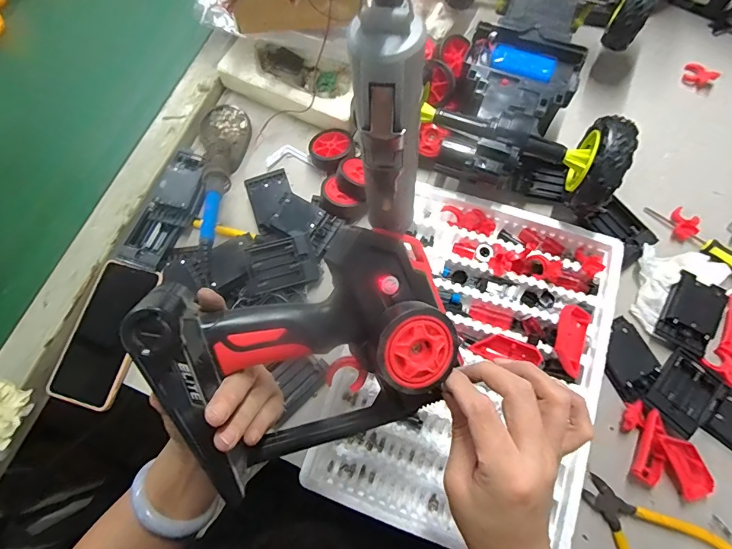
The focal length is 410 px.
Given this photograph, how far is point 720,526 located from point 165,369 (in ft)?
1.721

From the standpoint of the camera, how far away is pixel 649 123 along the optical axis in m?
0.547

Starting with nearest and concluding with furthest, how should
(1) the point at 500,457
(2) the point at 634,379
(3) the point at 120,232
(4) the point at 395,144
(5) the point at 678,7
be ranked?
1. (4) the point at 395,144
2. (1) the point at 500,457
3. (2) the point at 634,379
4. (3) the point at 120,232
5. (5) the point at 678,7

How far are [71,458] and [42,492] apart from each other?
0.178 ft

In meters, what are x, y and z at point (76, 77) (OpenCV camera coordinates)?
(-0.410, -0.279, 0.582)

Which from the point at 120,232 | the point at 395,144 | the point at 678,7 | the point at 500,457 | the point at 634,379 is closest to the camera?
the point at 395,144

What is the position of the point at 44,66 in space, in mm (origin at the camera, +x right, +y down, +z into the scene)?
(-466, -301, 594)

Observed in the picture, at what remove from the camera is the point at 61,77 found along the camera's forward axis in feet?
1.923

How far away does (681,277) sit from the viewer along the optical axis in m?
0.448

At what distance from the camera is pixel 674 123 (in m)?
0.543

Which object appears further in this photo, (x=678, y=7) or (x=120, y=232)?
(x=678, y=7)

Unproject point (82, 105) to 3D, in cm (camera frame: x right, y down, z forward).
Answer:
(-39.4, -23.5, 57.1)

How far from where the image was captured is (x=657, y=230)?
48.6 centimetres

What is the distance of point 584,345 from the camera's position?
0.427 m

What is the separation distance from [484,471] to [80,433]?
692 mm

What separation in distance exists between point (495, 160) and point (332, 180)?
189 mm

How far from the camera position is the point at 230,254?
0.471m

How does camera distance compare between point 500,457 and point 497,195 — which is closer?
point 500,457

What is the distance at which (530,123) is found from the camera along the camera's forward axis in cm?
42.3

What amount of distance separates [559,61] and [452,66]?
0.123 metres

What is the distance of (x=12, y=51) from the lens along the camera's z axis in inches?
23.90

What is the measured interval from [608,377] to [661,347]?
0.237 ft
